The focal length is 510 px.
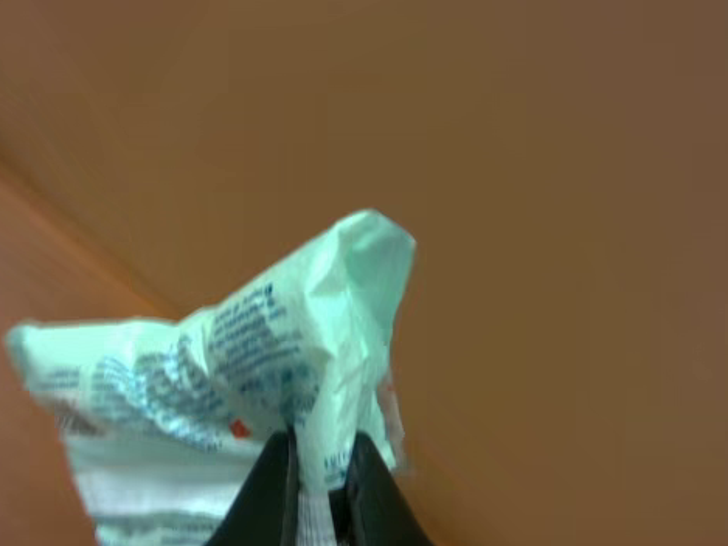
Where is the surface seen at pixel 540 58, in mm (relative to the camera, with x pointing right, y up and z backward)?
(92, 113, -272)

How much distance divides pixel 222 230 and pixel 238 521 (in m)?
0.353

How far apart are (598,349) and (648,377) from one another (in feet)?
0.120

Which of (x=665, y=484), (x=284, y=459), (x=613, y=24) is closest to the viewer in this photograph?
(x=284, y=459)

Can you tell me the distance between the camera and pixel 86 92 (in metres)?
0.366

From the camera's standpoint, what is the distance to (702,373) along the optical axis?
335mm

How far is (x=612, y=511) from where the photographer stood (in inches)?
16.43

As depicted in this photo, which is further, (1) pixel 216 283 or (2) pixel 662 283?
(1) pixel 216 283

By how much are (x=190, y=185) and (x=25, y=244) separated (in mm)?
164

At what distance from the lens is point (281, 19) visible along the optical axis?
0.980 feet

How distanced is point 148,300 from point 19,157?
17.0cm

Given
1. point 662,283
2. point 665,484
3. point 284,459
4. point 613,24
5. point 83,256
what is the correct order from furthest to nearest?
1. point 83,256
2. point 665,484
3. point 662,283
4. point 613,24
5. point 284,459

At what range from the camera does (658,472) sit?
0.385m

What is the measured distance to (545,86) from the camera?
0.911ft

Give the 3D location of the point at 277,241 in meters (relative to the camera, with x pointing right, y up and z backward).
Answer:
(-0.067, 0.024, -0.383)

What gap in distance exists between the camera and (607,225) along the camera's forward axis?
306mm

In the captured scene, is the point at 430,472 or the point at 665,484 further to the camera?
the point at 430,472

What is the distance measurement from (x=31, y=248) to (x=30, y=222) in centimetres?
3.0

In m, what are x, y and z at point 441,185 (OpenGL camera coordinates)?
(0.048, 0.055, -0.323)

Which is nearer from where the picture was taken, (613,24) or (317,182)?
(613,24)

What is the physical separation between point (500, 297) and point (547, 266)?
38mm

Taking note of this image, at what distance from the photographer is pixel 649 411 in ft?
1.183

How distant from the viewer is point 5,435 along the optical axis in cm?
31.9
